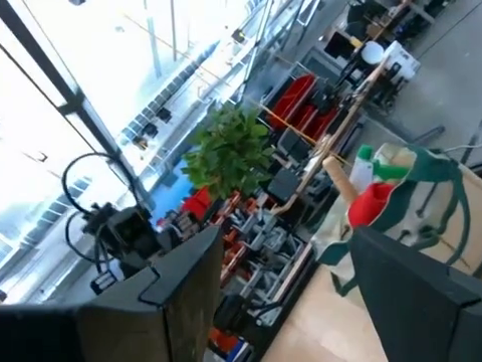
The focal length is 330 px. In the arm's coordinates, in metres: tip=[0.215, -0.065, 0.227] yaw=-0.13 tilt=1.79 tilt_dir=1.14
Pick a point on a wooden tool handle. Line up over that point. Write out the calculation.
Wooden tool handle: pixel (330, 164)
Going straight down, the gripper lands: below the image
Error right in the image ~ 0.084 m
Error up in the image ~ 0.290 m
Image right, in the arm's axes = (cos(yaw), sin(yaw)) = (cos(-0.13), sin(-0.13)) = (0.992, -0.130)
Image up, in the arm's axes = (-sin(yaw), cos(yaw)) = (0.130, 0.992)
Move = error right * image right + error up * image up = 0.084 * (0.992, -0.130) + 0.290 * (0.130, 0.992) = (0.121, 0.277) m
Target = tip + move = (0.215, -0.065) + (0.121, 0.277) = (0.336, 0.212) m
Distance to move = sqrt(0.121**2 + 0.277**2) = 0.302 m
Already lined up (within 0.02 m)? 0.302 >= 0.02, so no
